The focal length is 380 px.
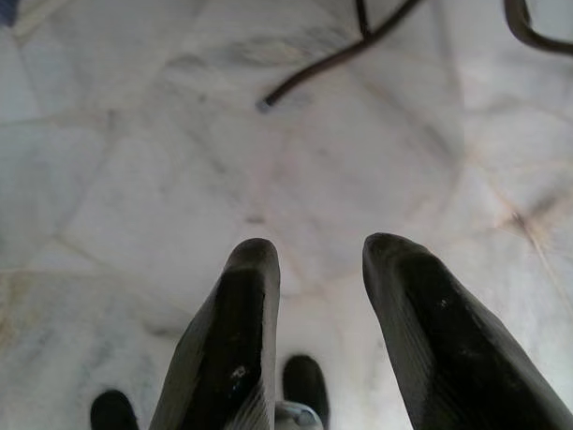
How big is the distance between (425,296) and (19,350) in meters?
0.83

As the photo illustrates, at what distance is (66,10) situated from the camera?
0.88 metres

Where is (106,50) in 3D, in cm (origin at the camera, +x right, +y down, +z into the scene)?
(-41.4, -37.8, 85.5)

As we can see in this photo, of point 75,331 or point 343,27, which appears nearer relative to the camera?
point 75,331

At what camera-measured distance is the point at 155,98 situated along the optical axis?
2.713ft

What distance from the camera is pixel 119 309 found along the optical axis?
0.69 metres

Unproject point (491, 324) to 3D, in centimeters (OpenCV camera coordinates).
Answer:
(3.4, 1.8, 6.2)

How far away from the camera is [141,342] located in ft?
2.19

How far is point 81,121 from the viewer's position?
0.83 meters

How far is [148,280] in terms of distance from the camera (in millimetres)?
695

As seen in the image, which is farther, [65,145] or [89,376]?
[65,145]

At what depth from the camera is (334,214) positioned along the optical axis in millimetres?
687

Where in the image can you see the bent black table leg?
(345, 53)

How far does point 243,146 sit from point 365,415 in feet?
1.73

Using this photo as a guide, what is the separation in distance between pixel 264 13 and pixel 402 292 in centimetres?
91.2

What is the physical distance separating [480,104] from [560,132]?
0.15m

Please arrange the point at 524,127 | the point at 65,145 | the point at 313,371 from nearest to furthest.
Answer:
the point at 313,371 < the point at 524,127 < the point at 65,145

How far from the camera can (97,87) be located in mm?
843
